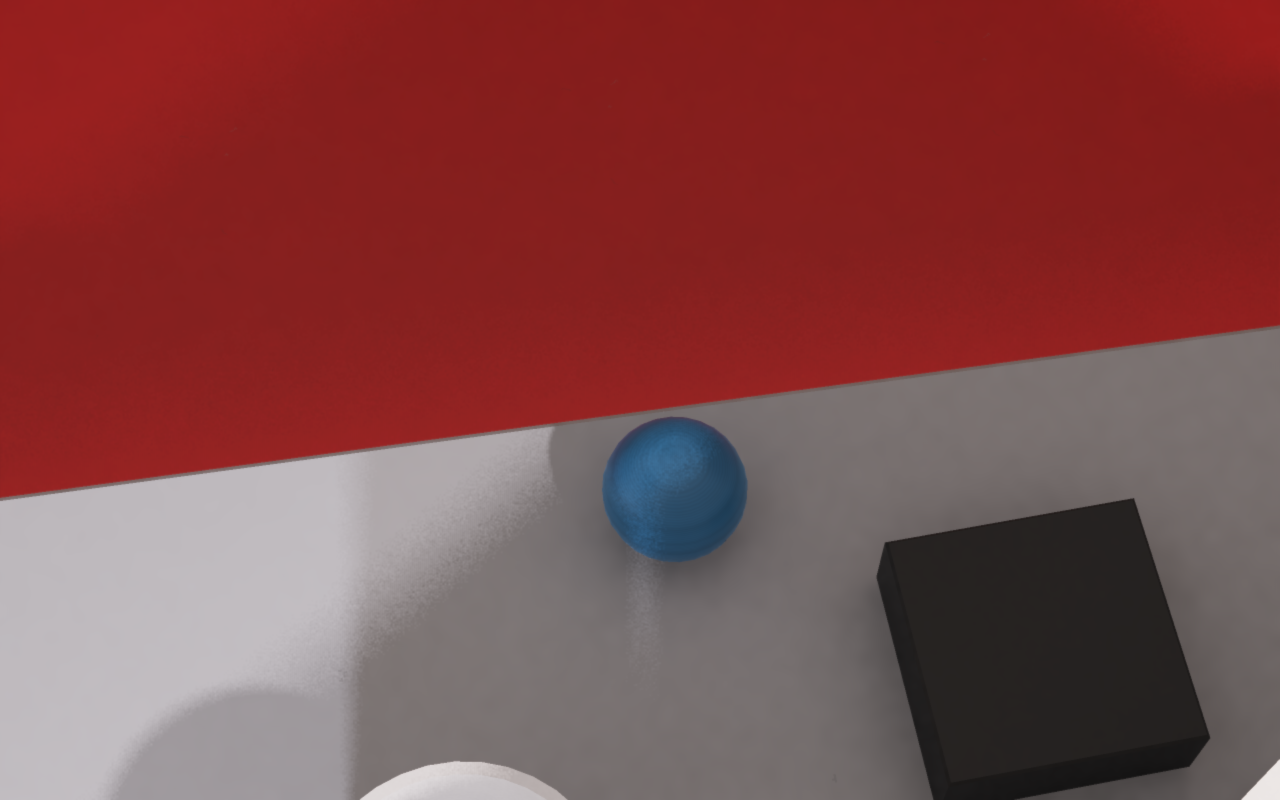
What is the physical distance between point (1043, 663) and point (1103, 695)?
0.68 inches

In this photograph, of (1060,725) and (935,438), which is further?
(935,438)

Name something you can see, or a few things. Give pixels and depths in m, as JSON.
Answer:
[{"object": "box", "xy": [1039, 654], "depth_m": 0.571}]

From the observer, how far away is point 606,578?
23.98 inches

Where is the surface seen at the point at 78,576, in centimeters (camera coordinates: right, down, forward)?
(-15.6, 4.9, 61.0)

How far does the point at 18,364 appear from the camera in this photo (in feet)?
4.399

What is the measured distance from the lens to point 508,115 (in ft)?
4.663

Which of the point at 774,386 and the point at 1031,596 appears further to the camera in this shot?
the point at 774,386

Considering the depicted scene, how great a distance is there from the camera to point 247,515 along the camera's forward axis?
2.028 ft

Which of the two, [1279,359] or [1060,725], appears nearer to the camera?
[1060,725]

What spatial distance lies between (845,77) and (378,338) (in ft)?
1.158

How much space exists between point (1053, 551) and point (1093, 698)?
4.2 centimetres

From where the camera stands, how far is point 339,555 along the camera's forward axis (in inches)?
24.12

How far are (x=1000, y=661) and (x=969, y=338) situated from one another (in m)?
0.791

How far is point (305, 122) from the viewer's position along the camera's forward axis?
4.657 feet

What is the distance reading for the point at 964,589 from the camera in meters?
0.579

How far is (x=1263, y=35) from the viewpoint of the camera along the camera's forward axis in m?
1.447

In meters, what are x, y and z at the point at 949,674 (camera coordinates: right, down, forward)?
(0.080, 0.071, 0.569)
